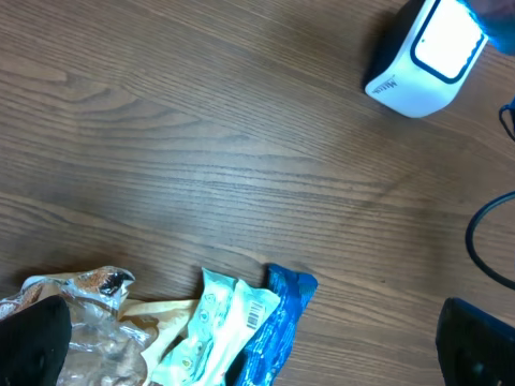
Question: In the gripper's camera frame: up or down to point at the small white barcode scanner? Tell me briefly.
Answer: Looks like up.

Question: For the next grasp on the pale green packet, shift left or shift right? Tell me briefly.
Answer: The pale green packet? left.

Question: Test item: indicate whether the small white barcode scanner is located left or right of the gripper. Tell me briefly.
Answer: The answer is right.

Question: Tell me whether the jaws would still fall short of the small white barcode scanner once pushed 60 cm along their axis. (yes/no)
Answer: No

